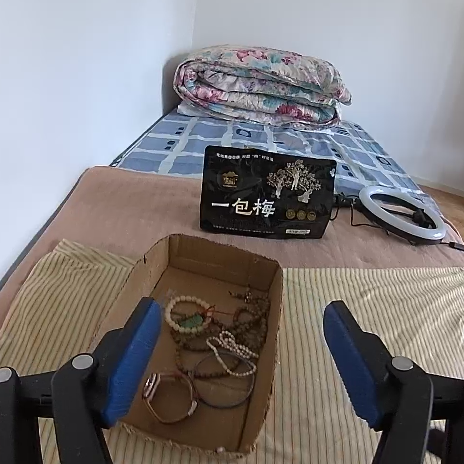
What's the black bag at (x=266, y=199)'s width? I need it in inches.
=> 6.0 inches
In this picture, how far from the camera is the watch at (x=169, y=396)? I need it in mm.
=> 268 millimeters
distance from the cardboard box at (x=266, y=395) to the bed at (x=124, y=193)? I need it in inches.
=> 19.3 inches
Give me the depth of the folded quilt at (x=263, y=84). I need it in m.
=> 1.109 meters
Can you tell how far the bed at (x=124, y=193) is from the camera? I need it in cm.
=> 58.5 centimeters
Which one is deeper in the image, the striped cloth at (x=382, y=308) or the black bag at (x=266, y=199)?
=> the black bag
